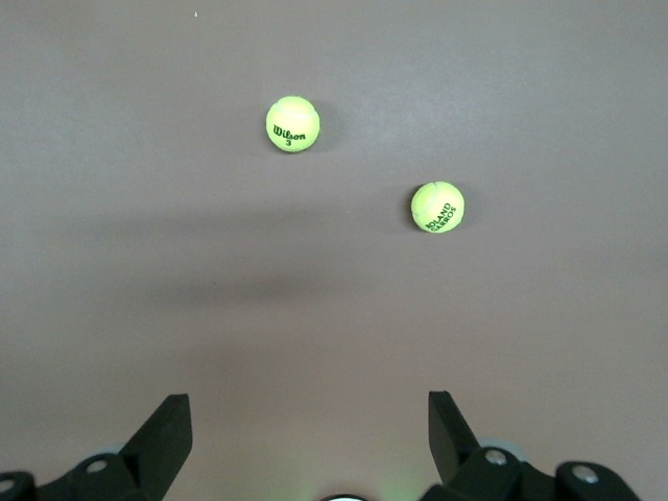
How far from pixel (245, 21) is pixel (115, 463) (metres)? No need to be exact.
0.55 metres
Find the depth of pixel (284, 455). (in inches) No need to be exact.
26 inches
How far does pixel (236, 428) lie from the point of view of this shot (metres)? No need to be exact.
0.66 metres
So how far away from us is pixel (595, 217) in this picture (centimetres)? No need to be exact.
57 centimetres
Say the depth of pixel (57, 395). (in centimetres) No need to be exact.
65 centimetres
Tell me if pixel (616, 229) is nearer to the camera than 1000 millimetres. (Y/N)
Y
